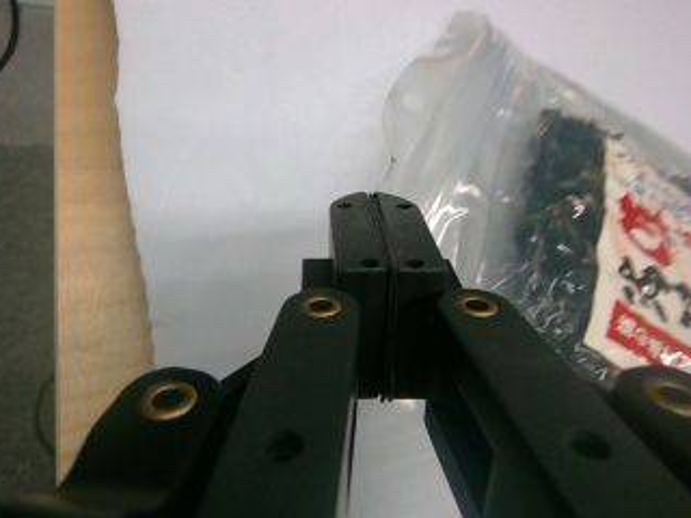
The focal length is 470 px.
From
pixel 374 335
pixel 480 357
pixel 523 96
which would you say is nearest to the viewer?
pixel 480 357

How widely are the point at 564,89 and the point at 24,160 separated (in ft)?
3.433

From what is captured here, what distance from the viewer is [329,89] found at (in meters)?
0.164

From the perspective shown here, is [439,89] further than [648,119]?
No

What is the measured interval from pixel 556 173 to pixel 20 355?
900 millimetres

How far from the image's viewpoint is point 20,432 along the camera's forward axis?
2.408ft

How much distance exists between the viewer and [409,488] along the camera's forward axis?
106 millimetres

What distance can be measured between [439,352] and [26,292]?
0.948 m

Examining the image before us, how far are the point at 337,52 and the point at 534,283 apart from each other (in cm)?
11.1

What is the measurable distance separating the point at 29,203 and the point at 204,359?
3.242 feet

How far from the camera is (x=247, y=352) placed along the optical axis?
0.111 metres

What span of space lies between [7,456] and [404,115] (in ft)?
2.802

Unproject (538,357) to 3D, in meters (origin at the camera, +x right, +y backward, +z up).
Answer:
(0.027, -0.067, -0.014)

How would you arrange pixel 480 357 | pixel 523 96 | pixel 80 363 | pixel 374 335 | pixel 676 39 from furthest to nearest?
pixel 676 39
pixel 523 96
pixel 80 363
pixel 374 335
pixel 480 357

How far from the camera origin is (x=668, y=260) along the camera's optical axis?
14.9cm

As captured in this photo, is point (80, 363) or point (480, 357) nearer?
point (480, 357)

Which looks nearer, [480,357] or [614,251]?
[480,357]

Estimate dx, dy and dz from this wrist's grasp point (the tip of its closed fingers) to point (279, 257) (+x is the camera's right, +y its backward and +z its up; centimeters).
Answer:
(-2.1, -1.6, -0.4)

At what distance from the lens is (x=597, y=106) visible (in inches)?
8.50

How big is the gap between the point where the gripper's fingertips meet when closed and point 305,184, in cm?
3.9

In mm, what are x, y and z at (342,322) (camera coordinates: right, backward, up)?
(-1, -75, -10)

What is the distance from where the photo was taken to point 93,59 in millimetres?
156

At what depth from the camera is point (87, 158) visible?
0.139 metres

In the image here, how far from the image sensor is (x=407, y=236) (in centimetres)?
10.0

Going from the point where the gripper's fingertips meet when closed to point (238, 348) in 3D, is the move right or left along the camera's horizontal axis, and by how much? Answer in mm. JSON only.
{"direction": "left", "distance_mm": 28}

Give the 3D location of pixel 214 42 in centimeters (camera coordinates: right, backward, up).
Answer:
(-4.4, -15.6, 7.3)

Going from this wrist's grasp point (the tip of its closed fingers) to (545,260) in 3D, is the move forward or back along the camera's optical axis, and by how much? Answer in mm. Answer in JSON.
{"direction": "forward", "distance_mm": 26}
